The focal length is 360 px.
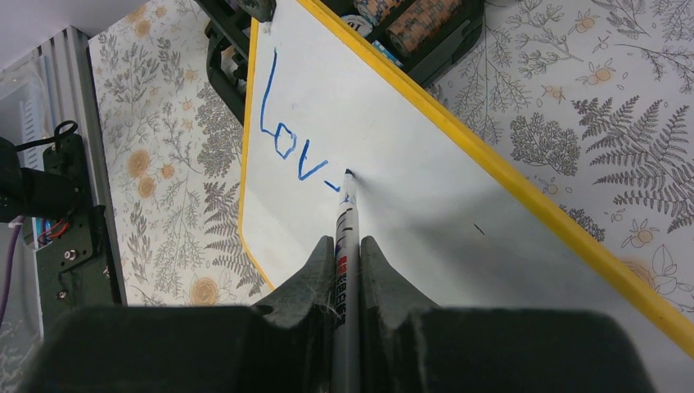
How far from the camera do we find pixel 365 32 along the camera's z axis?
0.361 meters

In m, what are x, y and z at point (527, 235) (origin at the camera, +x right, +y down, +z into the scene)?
(0.062, 0.012, 0.123)

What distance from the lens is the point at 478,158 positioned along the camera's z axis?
0.420ft

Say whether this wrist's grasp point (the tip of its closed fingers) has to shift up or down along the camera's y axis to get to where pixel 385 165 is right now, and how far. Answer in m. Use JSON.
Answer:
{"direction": "up", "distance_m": 0.035}

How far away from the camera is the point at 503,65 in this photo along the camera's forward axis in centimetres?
36.4

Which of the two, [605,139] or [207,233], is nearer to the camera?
[605,139]

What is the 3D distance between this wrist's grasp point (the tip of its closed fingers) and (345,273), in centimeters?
4.2

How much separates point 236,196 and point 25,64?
51.5 cm

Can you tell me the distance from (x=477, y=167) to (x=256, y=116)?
0.171 metres

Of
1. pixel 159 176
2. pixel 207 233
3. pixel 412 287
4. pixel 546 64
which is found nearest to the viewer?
pixel 412 287

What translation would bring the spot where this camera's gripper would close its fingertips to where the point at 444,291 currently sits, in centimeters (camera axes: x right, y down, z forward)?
(4.5, 2.4, 1.5)

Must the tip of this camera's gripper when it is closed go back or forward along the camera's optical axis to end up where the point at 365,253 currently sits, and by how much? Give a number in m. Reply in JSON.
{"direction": "back", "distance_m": 0.032}

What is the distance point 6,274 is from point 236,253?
14.78 inches

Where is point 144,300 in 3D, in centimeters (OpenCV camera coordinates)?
(-25.8, 12.6, 44.0)

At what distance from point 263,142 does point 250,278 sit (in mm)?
203

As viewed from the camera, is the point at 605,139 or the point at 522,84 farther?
the point at 522,84

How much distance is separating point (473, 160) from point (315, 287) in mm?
77

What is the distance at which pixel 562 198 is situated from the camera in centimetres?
32.5

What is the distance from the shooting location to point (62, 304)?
0.471 m

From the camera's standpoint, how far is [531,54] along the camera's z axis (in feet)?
1.175

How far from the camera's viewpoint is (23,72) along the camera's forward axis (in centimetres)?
60.4

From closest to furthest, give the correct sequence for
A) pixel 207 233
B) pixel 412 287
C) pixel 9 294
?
pixel 412 287 < pixel 207 233 < pixel 9 294

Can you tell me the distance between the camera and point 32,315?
1.605 ft

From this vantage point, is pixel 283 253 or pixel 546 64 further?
pixel 546 64

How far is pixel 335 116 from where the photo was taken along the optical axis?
0.183 meters

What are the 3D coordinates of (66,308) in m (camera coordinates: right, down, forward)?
(-0.379, 0.144, 0.467)

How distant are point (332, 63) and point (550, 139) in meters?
0.261
